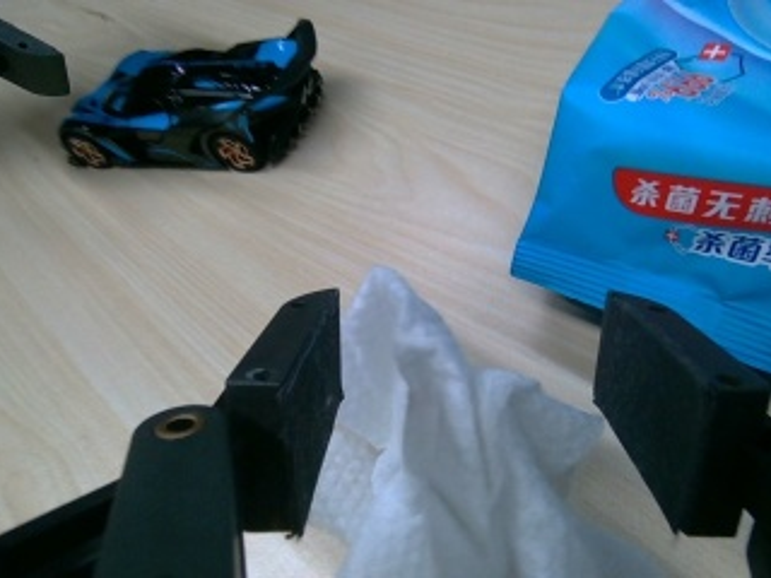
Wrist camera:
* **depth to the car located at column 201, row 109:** 23.0 centimeters
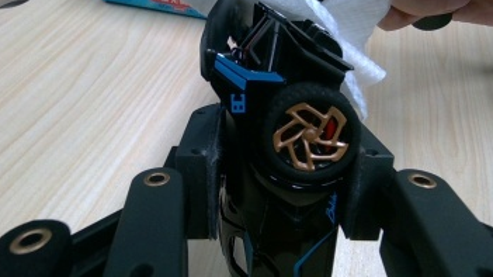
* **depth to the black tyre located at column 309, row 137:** 7.5 centimeters
